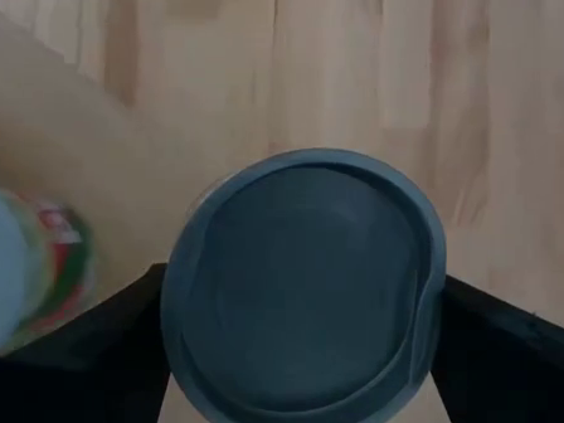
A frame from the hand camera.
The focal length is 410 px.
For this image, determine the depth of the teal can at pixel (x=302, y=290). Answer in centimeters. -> ~9.2 cm
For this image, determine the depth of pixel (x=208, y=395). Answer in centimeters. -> ~8.4 cm
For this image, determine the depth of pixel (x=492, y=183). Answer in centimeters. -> ~34.5 cm
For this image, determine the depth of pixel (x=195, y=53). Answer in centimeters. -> ~33.5 cm
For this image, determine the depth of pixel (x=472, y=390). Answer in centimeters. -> ~8.0 cm
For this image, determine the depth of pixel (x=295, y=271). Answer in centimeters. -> ~9.1 cm
